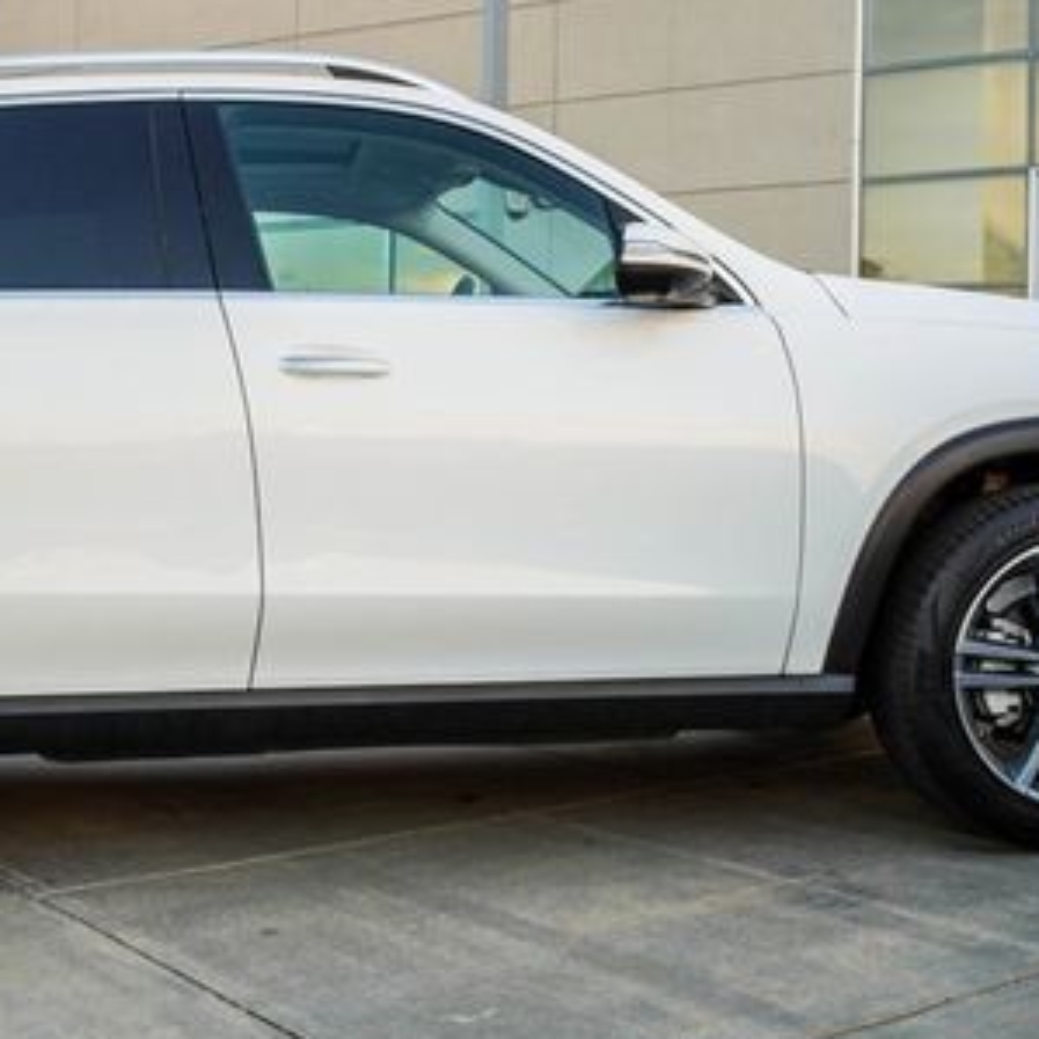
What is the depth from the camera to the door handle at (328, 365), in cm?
349.9
